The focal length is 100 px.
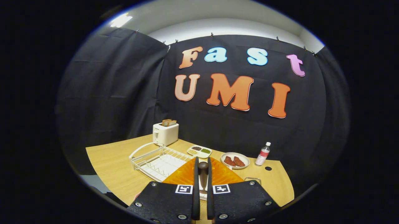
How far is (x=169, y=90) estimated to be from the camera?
104.5 centimetres

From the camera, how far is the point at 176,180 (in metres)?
0.076

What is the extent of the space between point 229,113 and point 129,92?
979 mm

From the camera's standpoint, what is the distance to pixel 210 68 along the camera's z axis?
2.701 feet

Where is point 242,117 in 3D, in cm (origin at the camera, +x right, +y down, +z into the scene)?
(29.5, 1.4, 71.2)

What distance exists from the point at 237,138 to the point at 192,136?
1.330 feet

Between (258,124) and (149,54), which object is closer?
(258,124)

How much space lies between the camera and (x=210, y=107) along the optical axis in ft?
2.714

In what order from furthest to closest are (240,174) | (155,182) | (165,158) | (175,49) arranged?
1. (175,49)
2. (165,158)
3. (240,174)
4. (155,182)

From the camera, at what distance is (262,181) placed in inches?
13.32

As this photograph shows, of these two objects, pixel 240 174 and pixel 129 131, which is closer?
pixel 240 174

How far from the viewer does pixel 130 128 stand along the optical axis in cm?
91.0

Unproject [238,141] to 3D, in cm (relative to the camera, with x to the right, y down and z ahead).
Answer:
(27.6, 22.8, 72.6)

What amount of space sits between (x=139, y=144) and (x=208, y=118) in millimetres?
588

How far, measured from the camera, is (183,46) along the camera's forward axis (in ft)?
3.199

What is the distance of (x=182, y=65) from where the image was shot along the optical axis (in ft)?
3.192

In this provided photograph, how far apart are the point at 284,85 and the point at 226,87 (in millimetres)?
483
